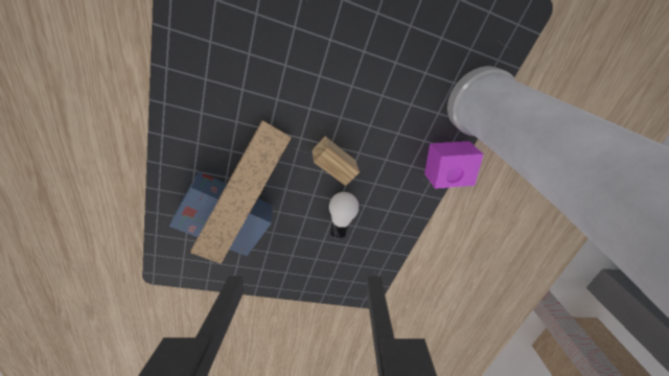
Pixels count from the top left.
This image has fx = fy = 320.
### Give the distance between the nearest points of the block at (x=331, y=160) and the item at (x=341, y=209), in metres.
0.024

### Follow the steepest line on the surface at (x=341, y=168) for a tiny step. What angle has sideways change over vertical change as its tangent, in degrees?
90

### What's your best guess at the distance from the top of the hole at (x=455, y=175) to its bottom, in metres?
0.006

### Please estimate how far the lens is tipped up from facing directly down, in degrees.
33

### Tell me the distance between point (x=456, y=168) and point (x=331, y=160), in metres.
0.179

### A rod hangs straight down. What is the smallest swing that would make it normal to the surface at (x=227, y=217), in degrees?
21

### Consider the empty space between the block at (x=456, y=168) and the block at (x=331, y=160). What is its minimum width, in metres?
0.111

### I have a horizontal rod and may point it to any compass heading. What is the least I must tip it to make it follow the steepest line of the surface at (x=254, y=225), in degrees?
0

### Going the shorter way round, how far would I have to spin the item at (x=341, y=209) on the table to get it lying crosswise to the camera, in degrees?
81

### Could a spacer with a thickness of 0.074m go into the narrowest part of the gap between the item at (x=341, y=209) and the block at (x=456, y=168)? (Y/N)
Y

